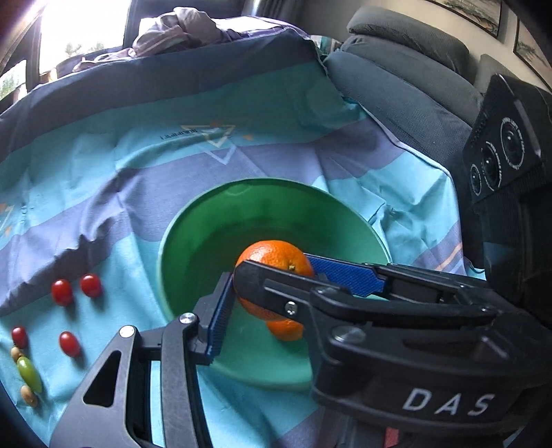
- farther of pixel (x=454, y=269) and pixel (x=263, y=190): pixel (x=454, y=269)
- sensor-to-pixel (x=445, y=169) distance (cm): 37.8
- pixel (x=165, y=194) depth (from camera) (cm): 28.5
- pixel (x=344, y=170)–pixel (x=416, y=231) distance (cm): 22.5
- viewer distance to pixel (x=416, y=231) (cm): 39.7
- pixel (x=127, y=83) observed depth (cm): 32.9
